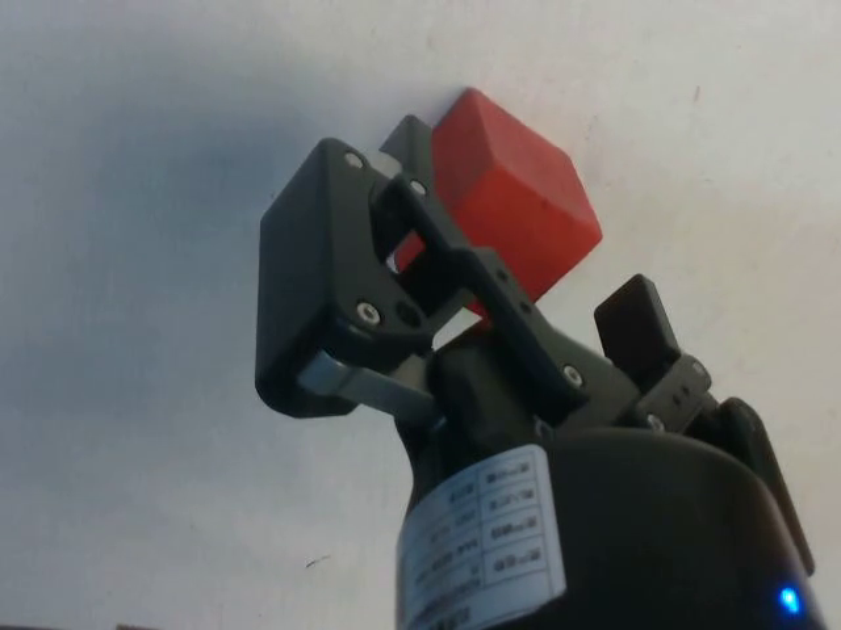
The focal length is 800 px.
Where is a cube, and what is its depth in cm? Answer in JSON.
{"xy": [519, 197], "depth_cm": 23.7}
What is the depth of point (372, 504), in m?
0.42
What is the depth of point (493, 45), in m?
0.26
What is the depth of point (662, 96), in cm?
28.3
